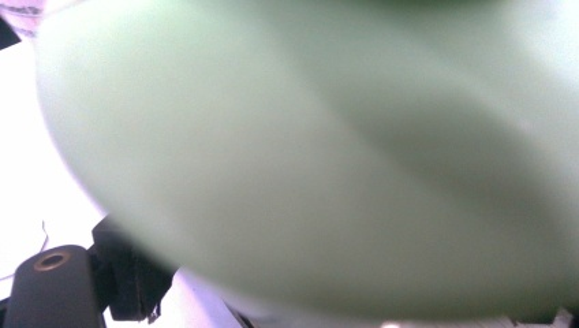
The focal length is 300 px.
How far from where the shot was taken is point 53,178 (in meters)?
0.234

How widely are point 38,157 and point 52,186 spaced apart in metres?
0.035

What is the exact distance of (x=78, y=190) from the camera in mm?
228

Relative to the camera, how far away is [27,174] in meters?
0.236

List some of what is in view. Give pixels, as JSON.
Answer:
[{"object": "green bottle", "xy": [328, 152]}]

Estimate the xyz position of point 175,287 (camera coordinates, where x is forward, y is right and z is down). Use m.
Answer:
(0.191, -0.073, 0.080)

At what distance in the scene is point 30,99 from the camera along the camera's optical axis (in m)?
0.279

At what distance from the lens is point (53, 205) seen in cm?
22.2

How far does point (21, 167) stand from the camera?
0.240m

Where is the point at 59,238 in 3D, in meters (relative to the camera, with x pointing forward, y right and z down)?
(0.209, -0.163, 0.053)

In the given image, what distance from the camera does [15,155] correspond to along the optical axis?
24.6 cm

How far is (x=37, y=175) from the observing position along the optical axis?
0.773ft
